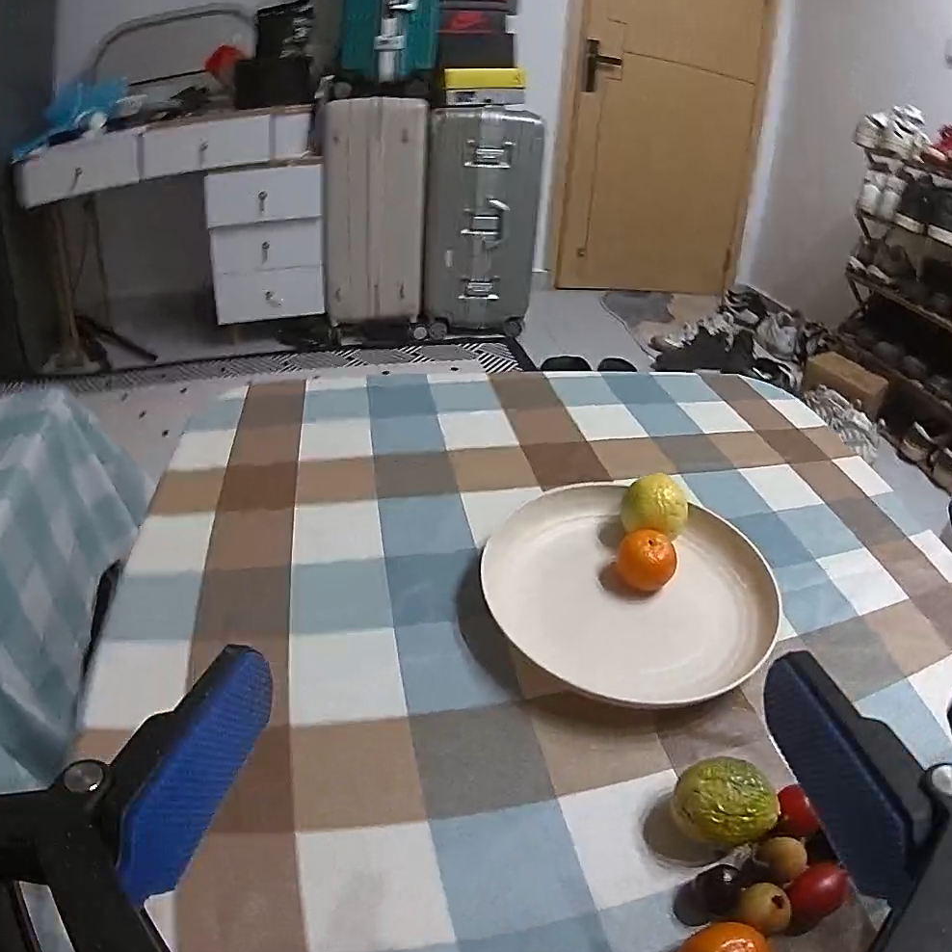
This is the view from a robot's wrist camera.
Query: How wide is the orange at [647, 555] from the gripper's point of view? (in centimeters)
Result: I'd put it at 4.2 centimeters.
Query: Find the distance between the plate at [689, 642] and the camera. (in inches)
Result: It's 14.1 inches away.
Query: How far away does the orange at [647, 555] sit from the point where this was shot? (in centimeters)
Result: That's 37.7 centimeters.
